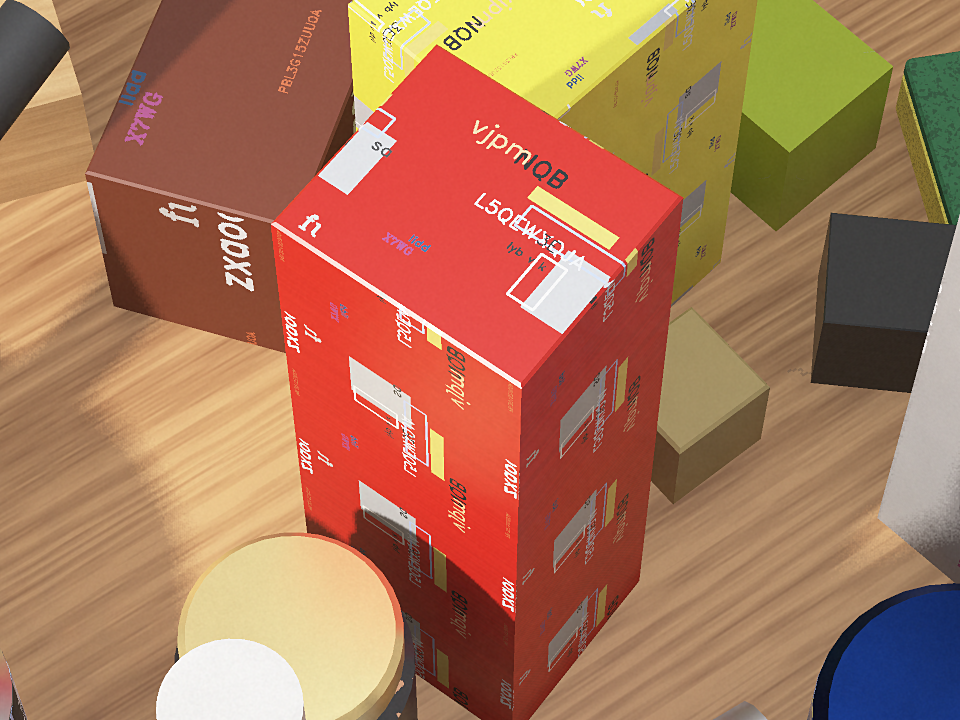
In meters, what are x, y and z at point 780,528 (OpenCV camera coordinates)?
(0.089, 0.050, 0.875)

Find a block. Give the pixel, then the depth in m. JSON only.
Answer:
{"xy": [703, 407], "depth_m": 0.855}

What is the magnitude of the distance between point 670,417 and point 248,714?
11.02 inches

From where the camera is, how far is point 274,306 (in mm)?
879

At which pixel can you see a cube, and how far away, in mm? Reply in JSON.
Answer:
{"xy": [876, 300], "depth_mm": 869}

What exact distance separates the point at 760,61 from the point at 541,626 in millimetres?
206

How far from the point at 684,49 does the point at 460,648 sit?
17.5cm

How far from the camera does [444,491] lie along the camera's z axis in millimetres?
731

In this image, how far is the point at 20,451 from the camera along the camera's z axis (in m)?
0.89

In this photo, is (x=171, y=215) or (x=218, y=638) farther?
(x=171, y=215)

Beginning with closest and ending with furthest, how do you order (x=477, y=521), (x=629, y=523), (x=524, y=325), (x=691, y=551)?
(x=524, y=325) → (x=477, y=521) → (x=629, y=523) → (x=691, y=551)

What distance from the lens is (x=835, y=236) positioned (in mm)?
879

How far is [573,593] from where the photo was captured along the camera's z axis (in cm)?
80.5

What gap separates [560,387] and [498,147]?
5.8 centimetres

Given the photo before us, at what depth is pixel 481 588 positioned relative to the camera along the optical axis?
766mm

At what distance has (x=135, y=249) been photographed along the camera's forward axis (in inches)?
34.43

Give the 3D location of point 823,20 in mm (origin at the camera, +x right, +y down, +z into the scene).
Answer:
(106, -105, 908)

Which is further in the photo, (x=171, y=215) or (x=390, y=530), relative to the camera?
(x=171, y=215)

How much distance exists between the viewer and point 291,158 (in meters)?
0.85
